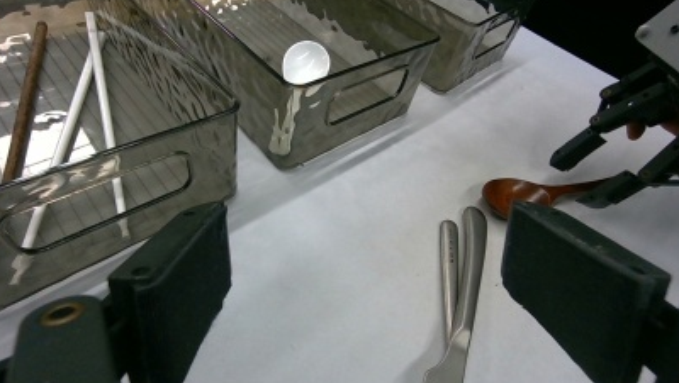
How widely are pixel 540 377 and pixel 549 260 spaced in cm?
17.7

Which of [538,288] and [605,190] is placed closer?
[538,288]

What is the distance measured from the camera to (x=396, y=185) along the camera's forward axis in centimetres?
29.0

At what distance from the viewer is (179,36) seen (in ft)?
1.007

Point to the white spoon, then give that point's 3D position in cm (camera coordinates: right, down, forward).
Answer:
[306, 61], at (-3.1, -12.0, 34.1)

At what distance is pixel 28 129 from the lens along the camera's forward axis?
254 mm

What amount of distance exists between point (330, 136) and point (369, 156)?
0.135 feet

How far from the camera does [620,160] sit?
14.58 inches

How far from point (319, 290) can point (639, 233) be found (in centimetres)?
27.8

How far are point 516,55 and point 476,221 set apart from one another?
1.019 ft

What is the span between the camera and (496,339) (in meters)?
0.223

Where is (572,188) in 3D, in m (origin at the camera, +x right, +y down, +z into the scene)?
(0.194, -0.002, 0.305)

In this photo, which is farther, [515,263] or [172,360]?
[515,263]

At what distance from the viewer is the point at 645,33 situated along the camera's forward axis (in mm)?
250

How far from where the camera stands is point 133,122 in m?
0.277

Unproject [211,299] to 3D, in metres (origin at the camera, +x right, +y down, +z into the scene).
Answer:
(-0.029, 0.024, 0.083)

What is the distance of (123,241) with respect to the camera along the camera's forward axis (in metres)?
0.205

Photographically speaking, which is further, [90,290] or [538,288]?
[90,290]
